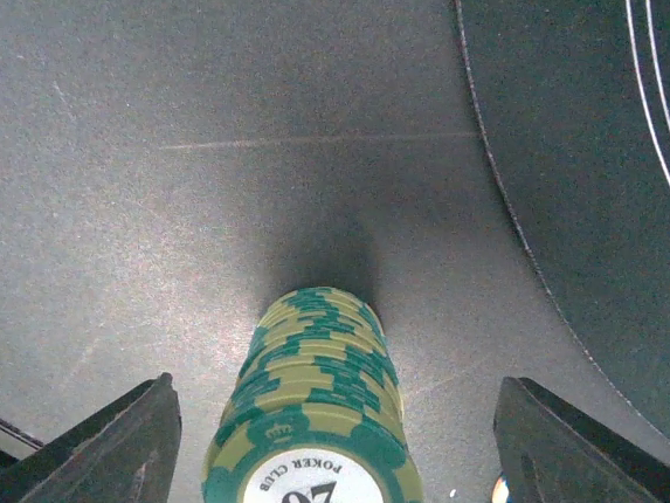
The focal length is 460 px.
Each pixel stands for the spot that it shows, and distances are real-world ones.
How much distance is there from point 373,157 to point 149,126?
6.7 centimetres

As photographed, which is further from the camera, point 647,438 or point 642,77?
point 647,438

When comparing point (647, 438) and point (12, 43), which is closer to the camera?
point (12, 43)

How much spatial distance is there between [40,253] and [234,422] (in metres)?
0.099

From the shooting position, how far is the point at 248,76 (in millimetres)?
129

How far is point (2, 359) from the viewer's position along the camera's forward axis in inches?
5.86

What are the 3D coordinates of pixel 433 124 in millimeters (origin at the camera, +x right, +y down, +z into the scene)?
(29, -37, 133)

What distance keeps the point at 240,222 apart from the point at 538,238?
0.298 feet

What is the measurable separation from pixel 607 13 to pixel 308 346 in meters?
0.121

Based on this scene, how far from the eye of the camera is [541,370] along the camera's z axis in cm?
15.2

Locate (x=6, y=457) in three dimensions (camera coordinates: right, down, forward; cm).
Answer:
(-11.8, 7.4, 16.2)

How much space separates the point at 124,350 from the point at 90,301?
0.76 inches

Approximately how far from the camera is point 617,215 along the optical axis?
0.139 metres

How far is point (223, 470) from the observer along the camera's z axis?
0.081 metres

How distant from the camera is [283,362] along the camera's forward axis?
0.096 metres

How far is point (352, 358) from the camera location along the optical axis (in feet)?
0.325

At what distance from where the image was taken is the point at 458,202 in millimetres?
138

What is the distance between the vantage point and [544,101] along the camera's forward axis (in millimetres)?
130

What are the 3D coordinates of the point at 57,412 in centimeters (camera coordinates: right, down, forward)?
(-9.5, 5.5, 15.4)
